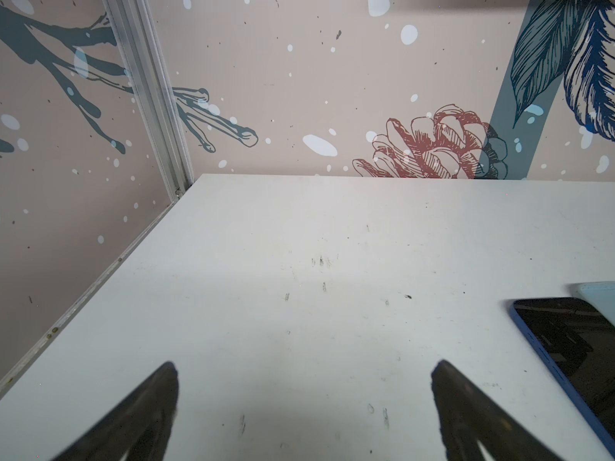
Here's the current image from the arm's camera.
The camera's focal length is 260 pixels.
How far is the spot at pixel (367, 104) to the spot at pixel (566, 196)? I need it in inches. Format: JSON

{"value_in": 13.2}

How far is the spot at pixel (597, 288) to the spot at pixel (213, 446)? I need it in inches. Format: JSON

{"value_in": 14.3}

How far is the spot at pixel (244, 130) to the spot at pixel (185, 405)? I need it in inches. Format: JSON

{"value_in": 15.5}

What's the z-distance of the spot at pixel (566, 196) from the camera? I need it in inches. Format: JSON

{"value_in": 16.0}

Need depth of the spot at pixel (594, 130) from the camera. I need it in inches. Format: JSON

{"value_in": 16.6}

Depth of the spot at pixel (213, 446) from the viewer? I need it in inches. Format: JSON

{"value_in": 6.7}

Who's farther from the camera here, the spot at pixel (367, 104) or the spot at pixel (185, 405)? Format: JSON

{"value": "spot at pixel (367, 104)"}

